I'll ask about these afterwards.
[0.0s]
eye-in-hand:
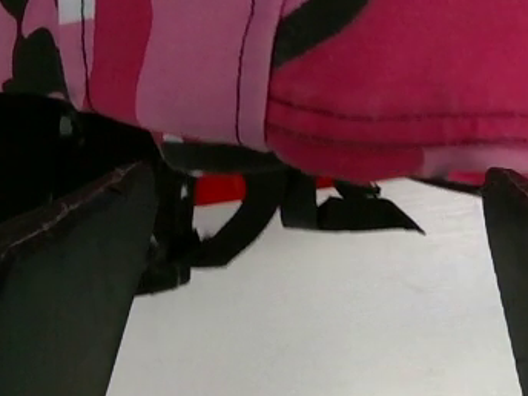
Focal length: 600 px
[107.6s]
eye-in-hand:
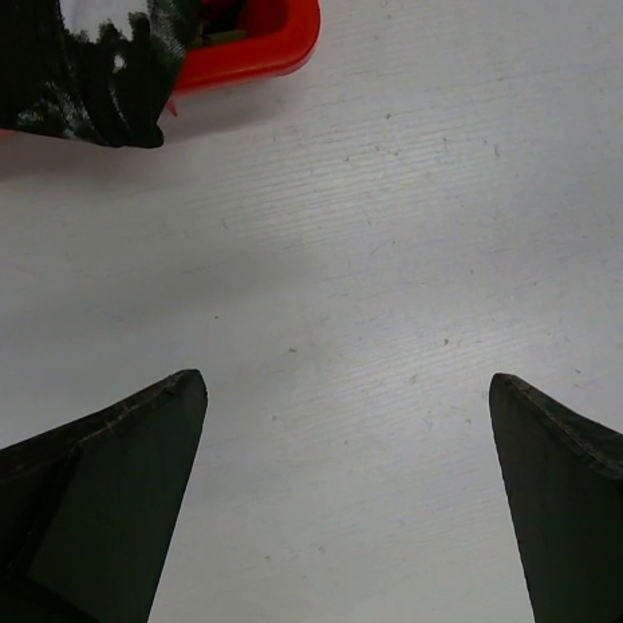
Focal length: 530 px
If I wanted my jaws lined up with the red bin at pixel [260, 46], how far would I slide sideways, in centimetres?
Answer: 3.8 cm left
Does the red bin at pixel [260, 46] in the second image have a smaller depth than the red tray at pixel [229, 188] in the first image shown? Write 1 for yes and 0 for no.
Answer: 1
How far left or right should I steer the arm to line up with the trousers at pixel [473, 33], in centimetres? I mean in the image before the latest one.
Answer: 3.8 cm right
